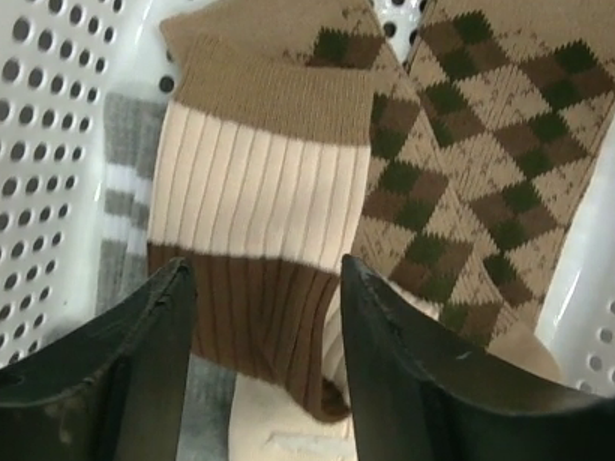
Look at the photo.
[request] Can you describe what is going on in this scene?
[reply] Two dark gripper fingers reach into a white container with holes in its sides. Inside are knitted items that look like socks, including a ribbed one in tan, cream and brown between the fingers. Around it are tan pieces with green and brown diamonds and something grey with white stripes.
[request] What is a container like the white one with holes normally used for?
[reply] Holding laundry or other household items
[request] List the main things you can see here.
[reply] Gripper fingers, a white basket with holes, and several knitted items that look like socks
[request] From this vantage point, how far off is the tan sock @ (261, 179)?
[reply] 19.9 cm
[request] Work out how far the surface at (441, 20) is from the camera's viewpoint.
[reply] 21.1 cm
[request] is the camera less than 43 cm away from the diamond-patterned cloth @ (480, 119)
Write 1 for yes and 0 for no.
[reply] 1
